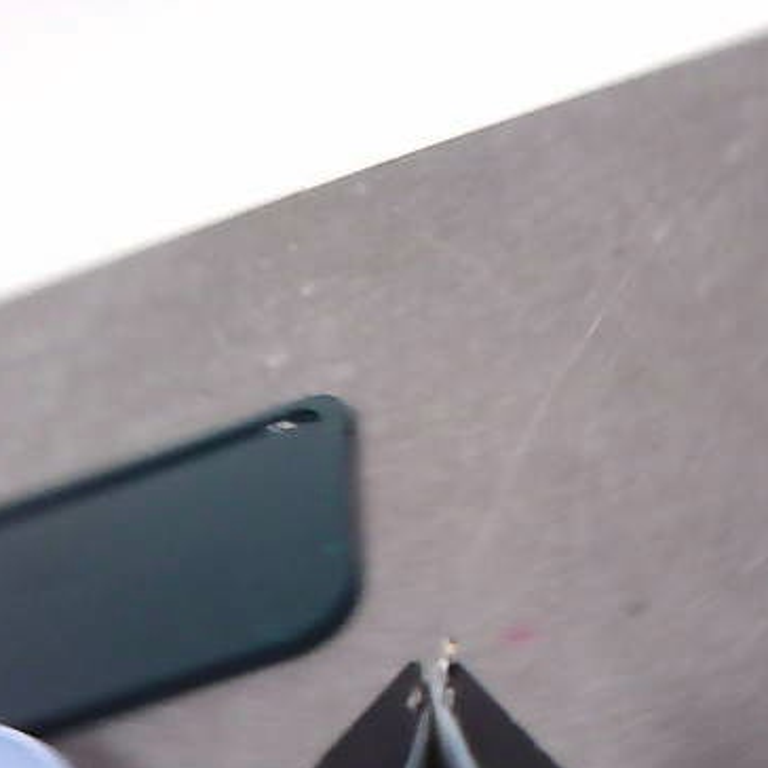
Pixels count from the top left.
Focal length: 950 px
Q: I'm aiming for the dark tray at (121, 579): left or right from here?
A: Left.
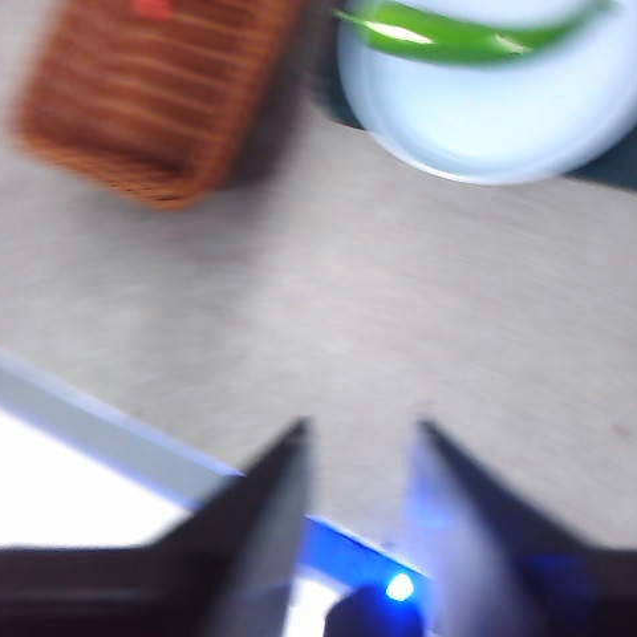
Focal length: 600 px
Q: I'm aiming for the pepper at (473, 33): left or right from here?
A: Right.
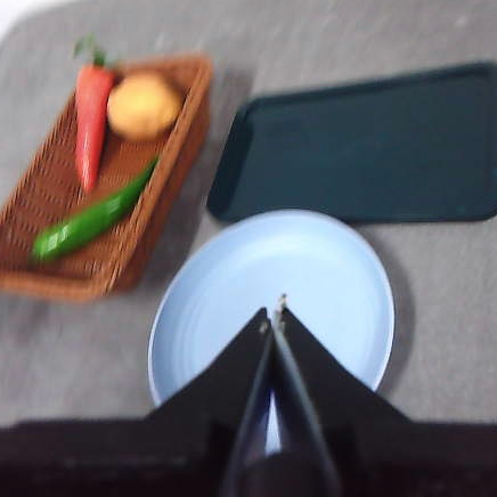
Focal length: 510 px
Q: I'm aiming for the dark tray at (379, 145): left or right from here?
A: Right.
